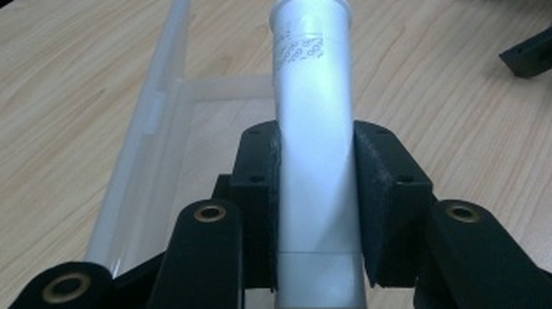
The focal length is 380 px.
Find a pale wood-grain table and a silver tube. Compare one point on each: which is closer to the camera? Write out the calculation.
Pale wood-grain table: pixel (18, 108), depth ~ 27.5 cm
Silver tube: pixel (315, 150), depth ~ 9.7 cm
Comparison: 9.7 < 27.5
Answer: silver tube
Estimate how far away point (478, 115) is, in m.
0.222
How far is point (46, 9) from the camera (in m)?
0.349
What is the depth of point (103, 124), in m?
0.255
